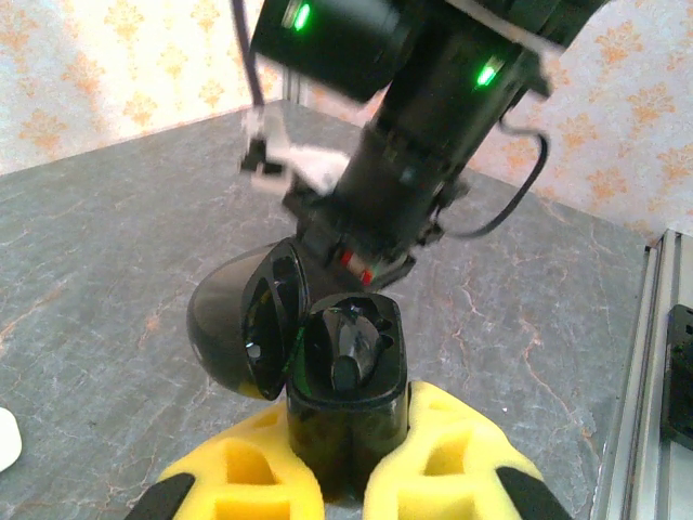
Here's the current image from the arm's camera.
what is distance of the black charging case at x=347, y=379 to the camera
Reply in plain English.
Answer:
The black charging case at x=347, y=379 appears at a camera distance of 6.5 cm.
Check if the lid at x=245, y=326 is closer to camera than the surface at x=649, y=196.
Answer:
yes
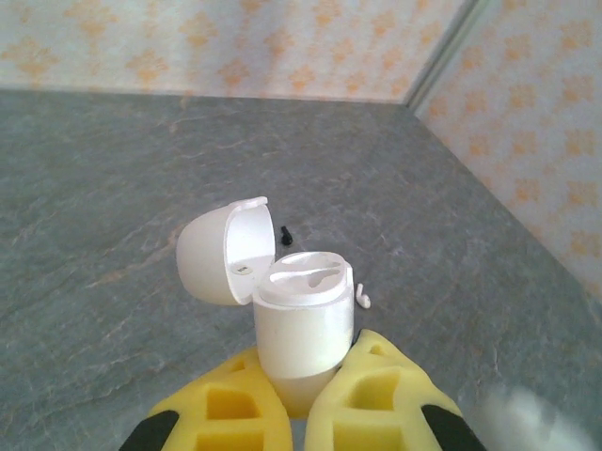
what is distance of the surface at x=402, y=195 to the camera
Reply in plain English.
Answer:
The surface at x=402, y=195 appears at a camera distance of 63.2 cm.
Check if the black earbud at x=287, y=239 is closer to camera than the lid at x=218, y=255.
Answer:
no
